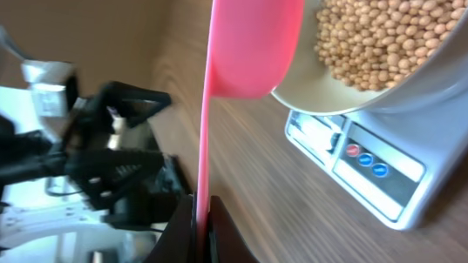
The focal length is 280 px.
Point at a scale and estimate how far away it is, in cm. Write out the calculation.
Pixel: (390, 154)
Opposite edges: (385, 113), (403, 229)
Span in pixels = √((403 − 385)² + (229 − 113)²) = 117 px
Physical span ≈ 8.8 cm
Distance = focal length × physical span ÷ span in pixels = 280 × 8.8 ÷ 117 = 21.1 cm
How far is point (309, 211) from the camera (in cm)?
30.9
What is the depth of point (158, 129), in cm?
87.4
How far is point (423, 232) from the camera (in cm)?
21.1
